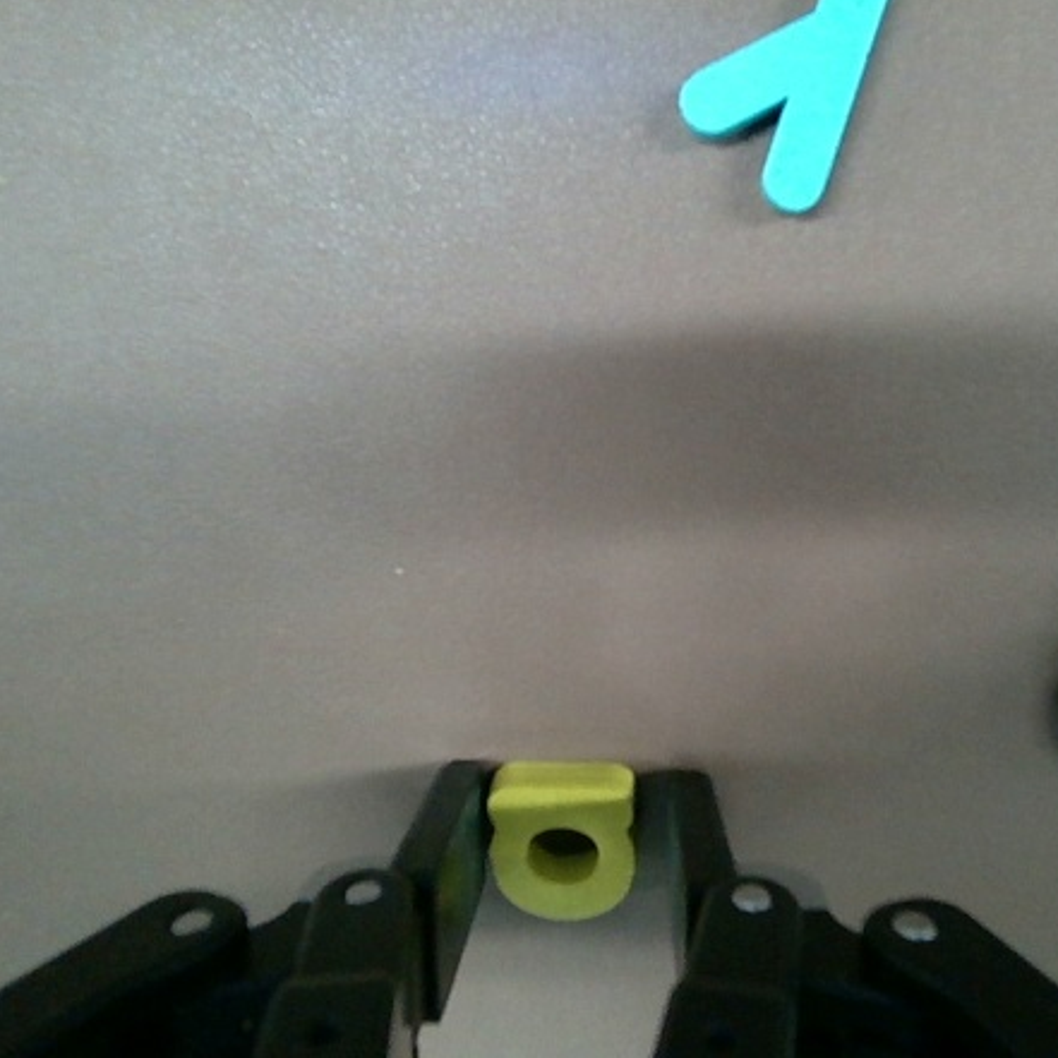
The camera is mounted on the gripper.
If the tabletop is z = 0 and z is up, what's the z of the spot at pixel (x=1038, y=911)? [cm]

0.0

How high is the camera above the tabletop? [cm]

14.1

